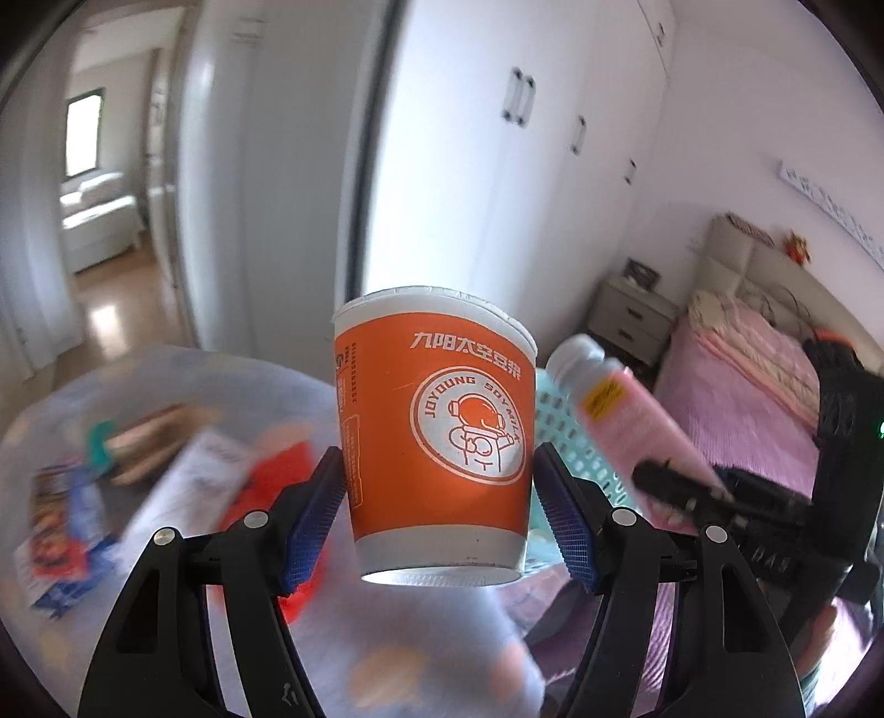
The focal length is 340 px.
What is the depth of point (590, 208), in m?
1.186
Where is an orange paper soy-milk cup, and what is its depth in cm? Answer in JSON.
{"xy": [437, 437], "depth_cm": 9.0}
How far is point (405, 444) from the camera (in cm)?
9.0
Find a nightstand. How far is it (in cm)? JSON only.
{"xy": [630, 315], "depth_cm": 178.4}
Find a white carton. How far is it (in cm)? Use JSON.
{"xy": [188, 492], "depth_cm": 16.3}
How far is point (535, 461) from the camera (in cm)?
10.7
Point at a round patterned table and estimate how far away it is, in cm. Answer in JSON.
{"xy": [166, 398], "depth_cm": 25.0}
